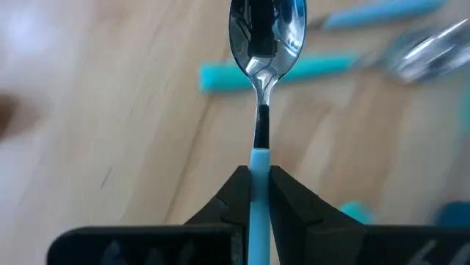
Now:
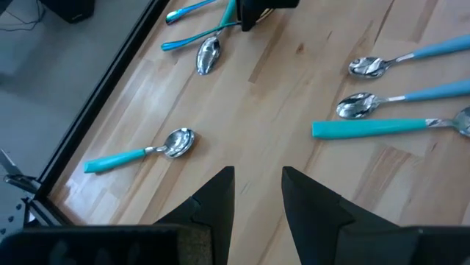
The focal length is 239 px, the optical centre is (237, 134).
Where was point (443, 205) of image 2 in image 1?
[365, 168]
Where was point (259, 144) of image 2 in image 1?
[122, 106]
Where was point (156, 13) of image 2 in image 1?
out of view
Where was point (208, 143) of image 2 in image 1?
[34, 110]
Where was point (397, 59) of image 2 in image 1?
out of view
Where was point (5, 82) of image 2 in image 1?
out of view
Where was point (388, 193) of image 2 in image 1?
[304, 161]
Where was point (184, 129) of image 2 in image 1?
out of view
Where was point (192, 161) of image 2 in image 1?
[11, 141]
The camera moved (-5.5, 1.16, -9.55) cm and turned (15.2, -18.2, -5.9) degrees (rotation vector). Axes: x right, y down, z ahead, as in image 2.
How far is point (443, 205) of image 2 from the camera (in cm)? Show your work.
In image 1: (365, 168)
Lens distortion: small
With the camera's turn undone = (365, 168) rotated by (-15.2, 18.2, 5.9) degrees = (500, 283)
Disparity in y = 283 - 205 = 78 px
Pixels from centre = 283 - 134 = 149 px
Depth = (focal length * move down - pixels from centre * move ahead) / disparity = (239 * 1.16 - 149 * (-9.55)) / 78 = (277.24 - (-1422.95)) / 78 = 1700.19 / 78 = 21.8 cm
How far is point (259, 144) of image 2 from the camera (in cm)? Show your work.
In image 1: (122, 106)
Lens distortion: small
With the camera's turn undone = (122, 106) rotated by (-15.2, 18.2, 5.9) degrees = (206, 163)
Disparity in x = 206 - 259 = -53 px
Pixels from centre = 206 - 237 = -31 px
Depth = (focal length * move right - pixels from centre * move ahead) / disparity = (239 * (-5.5) - (-31) * (-9.55)) / (-53) = (-1314.5 - 296.05) / (-53) = -1610.55 / (-53) = 30.4 cm
